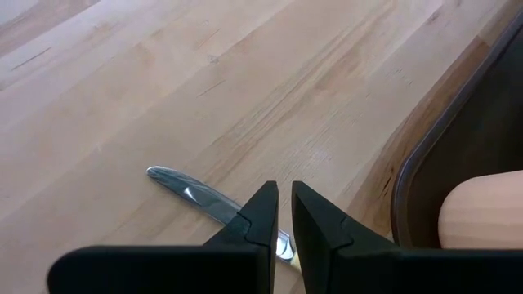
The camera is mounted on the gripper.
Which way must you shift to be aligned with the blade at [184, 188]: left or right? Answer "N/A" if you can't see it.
left
